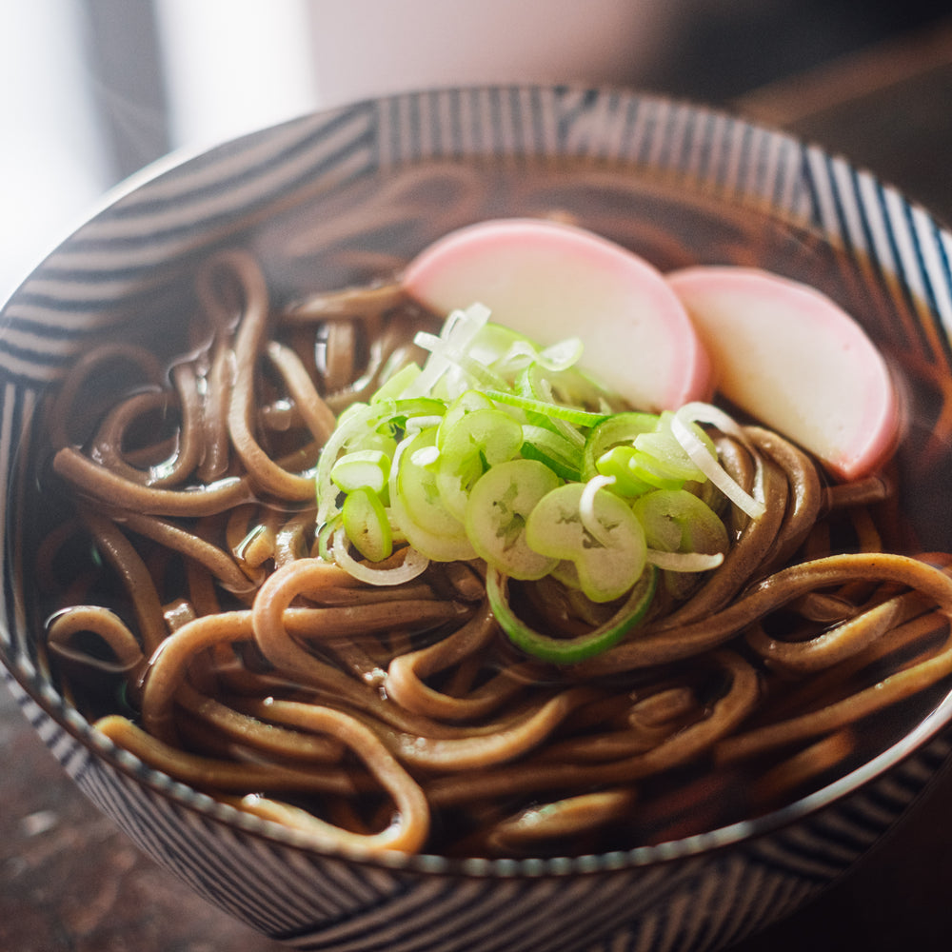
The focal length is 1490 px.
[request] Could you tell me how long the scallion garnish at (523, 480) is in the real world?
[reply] Around 6.9 cm long.
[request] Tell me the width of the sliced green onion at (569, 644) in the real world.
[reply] 2.2 cm
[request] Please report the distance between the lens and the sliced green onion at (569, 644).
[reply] Around 23.1 cm.
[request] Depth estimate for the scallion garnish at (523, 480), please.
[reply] Depth: 23.3 cm.
